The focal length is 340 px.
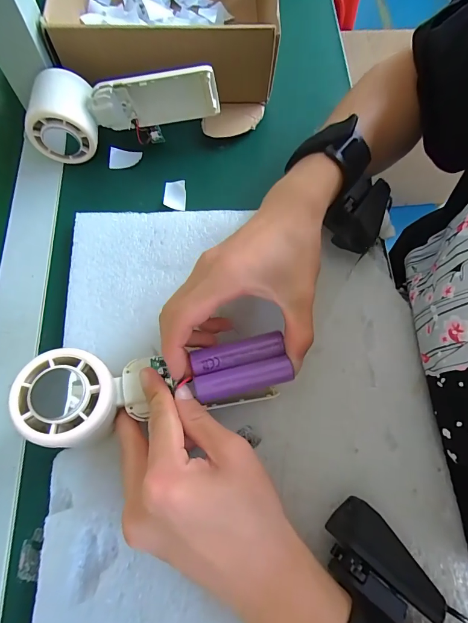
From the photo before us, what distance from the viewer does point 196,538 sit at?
0.520ft

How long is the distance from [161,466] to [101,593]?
0.390ft

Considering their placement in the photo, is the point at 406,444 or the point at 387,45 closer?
the point at 406,444

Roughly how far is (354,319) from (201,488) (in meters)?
0.179

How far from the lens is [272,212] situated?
227 millimetres

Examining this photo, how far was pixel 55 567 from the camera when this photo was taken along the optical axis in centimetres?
21.5

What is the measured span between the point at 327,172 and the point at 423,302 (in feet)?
0.397

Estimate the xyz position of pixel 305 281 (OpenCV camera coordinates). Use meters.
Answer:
(0.046, -0.019, 0.222)

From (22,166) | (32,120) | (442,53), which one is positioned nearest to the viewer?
(442,53)

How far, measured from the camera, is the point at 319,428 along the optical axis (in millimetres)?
252

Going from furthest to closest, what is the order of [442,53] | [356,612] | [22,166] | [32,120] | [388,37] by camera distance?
[388,37], [22,166], [32,120], [442,53], [356,612]

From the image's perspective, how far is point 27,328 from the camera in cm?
27.7

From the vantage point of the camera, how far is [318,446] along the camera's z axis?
0.248 meters

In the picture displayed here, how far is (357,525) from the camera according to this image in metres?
0.205

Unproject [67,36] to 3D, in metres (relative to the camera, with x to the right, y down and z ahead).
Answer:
(-0.142, -0.234, 0.291)

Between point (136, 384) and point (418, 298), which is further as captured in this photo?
point (418, 298)

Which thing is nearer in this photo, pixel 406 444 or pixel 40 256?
pixel 406 444

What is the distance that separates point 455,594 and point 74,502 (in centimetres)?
25.8

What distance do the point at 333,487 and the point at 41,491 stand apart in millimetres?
205

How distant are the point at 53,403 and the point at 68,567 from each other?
11.2 centimetres

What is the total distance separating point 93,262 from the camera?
0.930ft

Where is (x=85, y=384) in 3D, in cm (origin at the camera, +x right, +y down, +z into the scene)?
(-8.9, 4.3, 20.2)

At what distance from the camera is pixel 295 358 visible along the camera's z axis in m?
0.224
